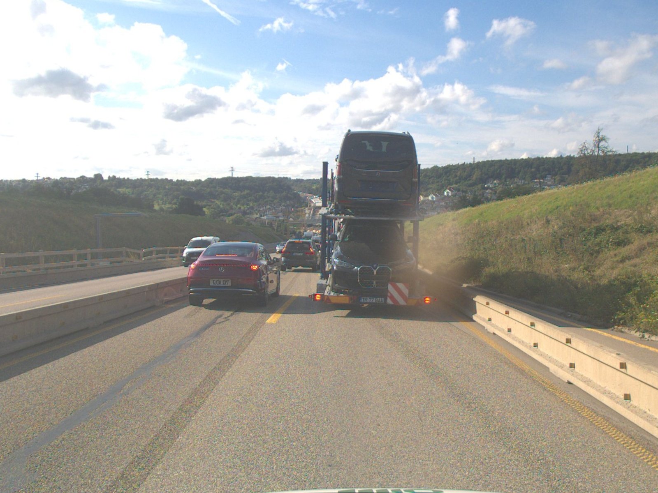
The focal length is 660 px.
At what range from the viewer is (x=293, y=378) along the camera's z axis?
7.53 m

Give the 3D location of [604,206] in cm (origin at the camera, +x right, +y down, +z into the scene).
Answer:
(1628, -229, 3858)

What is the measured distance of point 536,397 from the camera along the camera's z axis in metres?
6.52

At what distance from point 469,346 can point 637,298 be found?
3.88m

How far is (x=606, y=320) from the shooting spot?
12.2 meters

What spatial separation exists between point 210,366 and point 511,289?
12645 mm

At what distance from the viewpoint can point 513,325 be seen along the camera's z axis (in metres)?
10.4

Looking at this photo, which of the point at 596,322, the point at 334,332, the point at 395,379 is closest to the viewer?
the point at 395,379

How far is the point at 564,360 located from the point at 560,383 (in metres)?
0.59

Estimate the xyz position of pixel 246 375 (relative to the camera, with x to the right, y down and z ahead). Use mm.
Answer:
(-922, 1388, 7522)

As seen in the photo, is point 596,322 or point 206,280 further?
point 206,280

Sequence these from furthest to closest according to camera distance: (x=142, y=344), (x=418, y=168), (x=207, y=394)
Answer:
(x=418, y=168), (x=142, y=344), (x=207, y=394)

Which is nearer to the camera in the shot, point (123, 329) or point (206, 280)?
point (123, 329)

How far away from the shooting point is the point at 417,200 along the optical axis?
16972 millimetres

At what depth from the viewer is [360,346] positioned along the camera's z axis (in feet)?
31.9

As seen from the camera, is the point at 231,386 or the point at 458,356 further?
the point at 458,356

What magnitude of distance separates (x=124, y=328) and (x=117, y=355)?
298 cm

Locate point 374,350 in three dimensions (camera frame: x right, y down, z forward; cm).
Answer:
(66, 142, 949)

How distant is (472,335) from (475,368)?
2.94 meters

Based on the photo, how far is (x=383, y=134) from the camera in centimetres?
1411

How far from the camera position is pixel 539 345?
337 inches

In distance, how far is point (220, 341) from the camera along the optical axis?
10.2 m

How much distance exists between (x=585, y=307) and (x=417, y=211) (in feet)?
13.4
